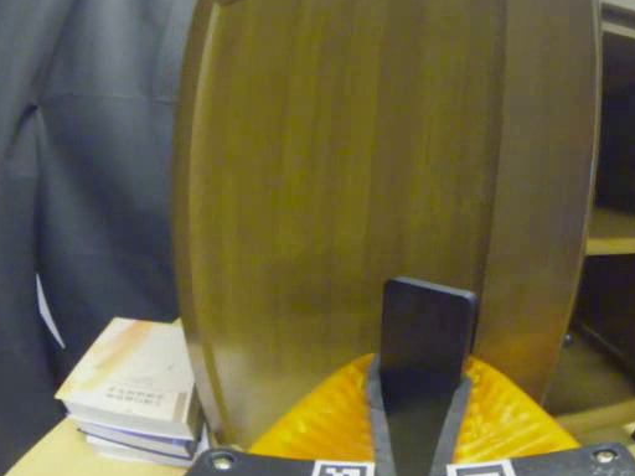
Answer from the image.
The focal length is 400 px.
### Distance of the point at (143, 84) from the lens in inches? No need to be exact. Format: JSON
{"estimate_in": 32}

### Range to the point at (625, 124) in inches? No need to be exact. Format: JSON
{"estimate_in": 19}

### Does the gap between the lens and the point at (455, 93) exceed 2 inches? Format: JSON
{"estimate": true}

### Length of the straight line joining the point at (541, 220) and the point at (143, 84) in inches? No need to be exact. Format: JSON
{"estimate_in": 36}

